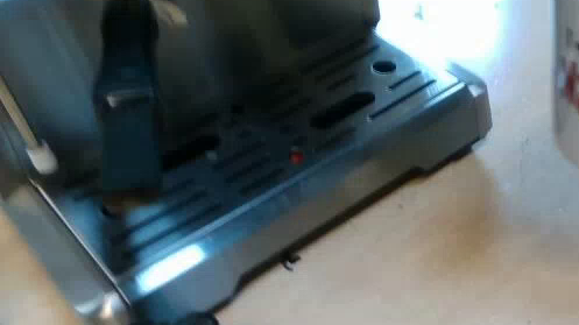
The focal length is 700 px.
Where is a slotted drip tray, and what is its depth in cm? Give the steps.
Pixel: (357, 91)
Edge pixels: (78, 237), (424, 67)
Size in the image = sqrt((424 - 78)**2 + (237 - 67)**2) = 386 px
Physical size ~ 26.9 cm
Distance = focal length * physical size / size in the image = 700 * 26.9 / 386 = 48.8 cm
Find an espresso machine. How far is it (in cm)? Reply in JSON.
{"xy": [202, 99], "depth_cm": 49.7}
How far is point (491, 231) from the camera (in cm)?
49.3
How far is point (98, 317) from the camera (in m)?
0.384
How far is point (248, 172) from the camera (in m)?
0.453
